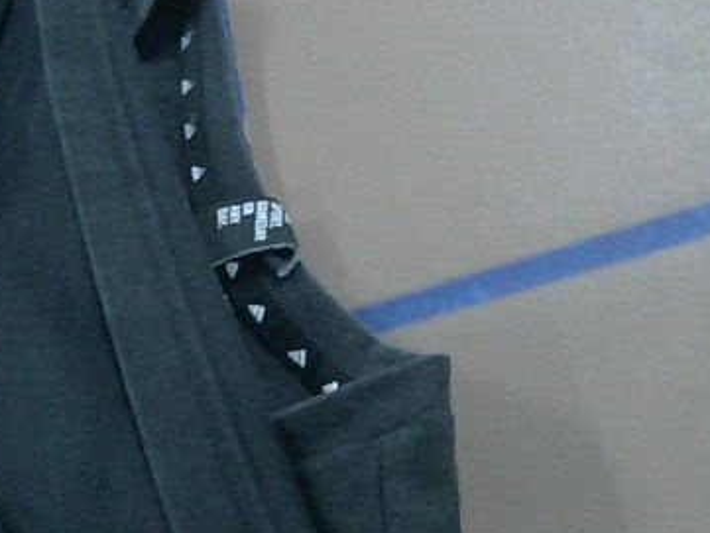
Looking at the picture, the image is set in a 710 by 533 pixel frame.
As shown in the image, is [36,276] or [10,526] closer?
[10,526]

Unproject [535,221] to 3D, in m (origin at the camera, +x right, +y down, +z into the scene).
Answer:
(0.051, -0.013, 0.256)

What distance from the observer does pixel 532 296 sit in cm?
24.5

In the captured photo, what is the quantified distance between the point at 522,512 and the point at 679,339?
0.196 feet

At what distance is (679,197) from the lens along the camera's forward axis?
9.77 inches

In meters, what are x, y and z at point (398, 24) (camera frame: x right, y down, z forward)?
(0.014, -0.081, 0.309)

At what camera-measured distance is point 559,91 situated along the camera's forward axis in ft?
0.909

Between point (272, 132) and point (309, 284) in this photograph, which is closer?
point (309, 284)

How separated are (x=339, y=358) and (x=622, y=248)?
0.268 feet

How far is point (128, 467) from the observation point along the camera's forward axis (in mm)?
234

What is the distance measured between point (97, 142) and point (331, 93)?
0.082 m

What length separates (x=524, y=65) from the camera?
0.937ft

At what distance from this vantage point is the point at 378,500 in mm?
209

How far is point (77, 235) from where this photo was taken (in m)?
0.271

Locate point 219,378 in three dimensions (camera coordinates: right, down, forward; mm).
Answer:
(-33, 27, 220)

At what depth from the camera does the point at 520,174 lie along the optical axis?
10.46 inches

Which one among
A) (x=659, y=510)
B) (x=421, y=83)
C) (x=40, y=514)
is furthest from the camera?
(x=421, y=83)

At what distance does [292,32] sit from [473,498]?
0.180 m

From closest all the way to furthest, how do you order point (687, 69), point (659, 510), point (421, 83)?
1. point (659, 510)
2. point (687, 69)
3. point (421, 83)

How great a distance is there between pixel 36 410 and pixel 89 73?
0.099 metres

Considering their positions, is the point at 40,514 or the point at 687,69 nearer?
the point at 40,514

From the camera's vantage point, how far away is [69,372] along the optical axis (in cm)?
25.2
